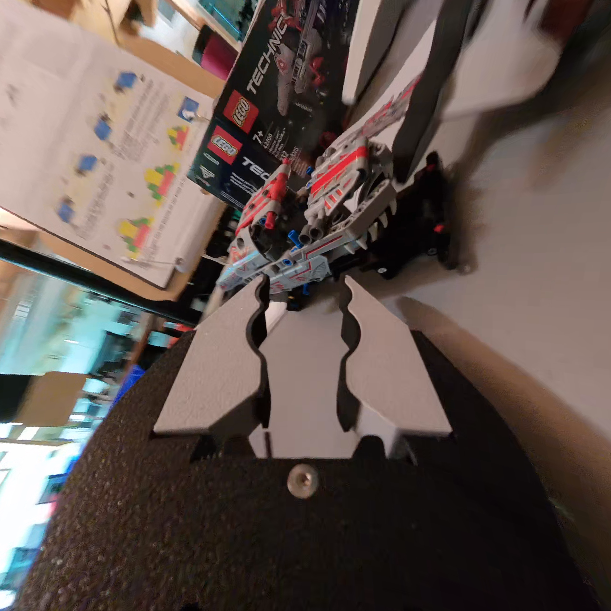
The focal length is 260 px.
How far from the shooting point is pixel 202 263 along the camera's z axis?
1.66 metres

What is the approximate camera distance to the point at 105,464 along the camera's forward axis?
2.20 inches

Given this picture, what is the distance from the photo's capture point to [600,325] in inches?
3.43

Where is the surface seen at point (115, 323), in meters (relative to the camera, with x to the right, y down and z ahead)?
(-3.188, 0.302, 4.312)

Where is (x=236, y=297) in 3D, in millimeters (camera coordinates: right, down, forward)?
(-31, -3, 114)

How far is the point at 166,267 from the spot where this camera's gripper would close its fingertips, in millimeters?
314

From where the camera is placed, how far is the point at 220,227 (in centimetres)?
61.2

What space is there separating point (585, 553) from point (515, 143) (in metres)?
0.17

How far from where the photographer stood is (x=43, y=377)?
140.1 cm

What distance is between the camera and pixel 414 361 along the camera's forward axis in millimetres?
82

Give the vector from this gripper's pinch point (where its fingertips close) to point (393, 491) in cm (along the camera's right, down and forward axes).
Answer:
(1.7, 5.0, -10.4)

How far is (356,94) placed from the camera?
0.322 ft

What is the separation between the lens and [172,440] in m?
0.06

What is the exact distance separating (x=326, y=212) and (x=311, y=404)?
0.439ft

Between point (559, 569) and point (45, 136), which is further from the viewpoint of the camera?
point (45, 136)

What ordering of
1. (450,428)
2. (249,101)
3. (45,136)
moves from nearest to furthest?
(450,428)
(249,101)
(45,136)

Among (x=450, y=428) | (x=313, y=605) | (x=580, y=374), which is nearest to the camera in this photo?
(x=313, y=605)

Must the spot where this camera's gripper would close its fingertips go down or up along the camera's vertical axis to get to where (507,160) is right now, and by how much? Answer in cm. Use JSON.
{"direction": "up", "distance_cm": 6.4}

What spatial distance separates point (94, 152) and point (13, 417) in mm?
1798

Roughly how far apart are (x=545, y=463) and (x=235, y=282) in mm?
201

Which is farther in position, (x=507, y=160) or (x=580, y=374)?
(x=507, y=160)

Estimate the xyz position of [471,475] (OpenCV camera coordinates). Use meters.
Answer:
(0.035, 0.036, 0.054)

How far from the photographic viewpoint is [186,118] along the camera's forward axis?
376 millimetres

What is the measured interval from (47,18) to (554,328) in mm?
691

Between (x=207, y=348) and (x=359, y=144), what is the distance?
123 millimetres

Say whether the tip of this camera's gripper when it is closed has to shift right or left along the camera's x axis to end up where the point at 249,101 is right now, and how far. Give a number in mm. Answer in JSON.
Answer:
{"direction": "left", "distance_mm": 60}

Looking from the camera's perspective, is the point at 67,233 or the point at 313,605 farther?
the point at 67,233
